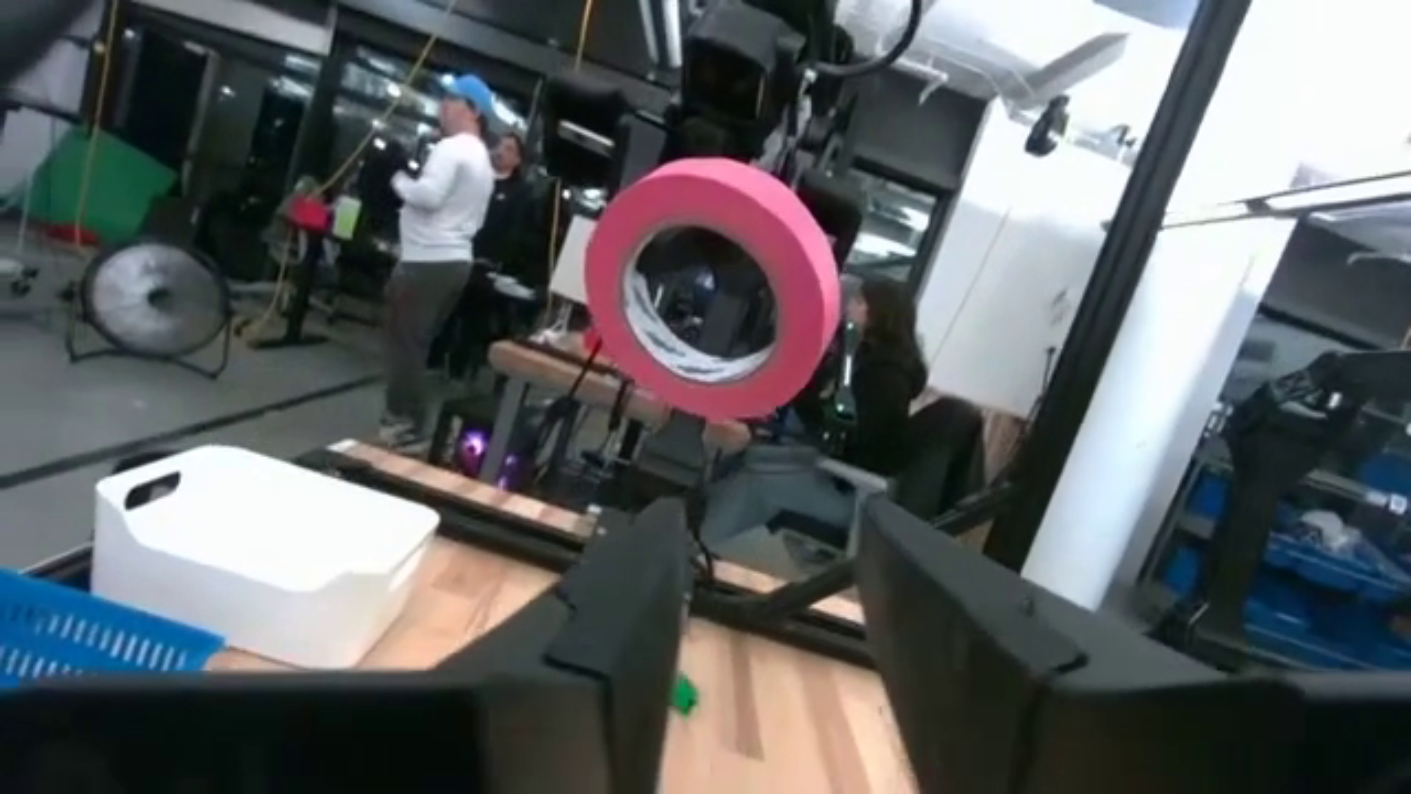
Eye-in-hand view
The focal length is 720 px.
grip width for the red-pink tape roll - 0.115m
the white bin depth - 0.577m
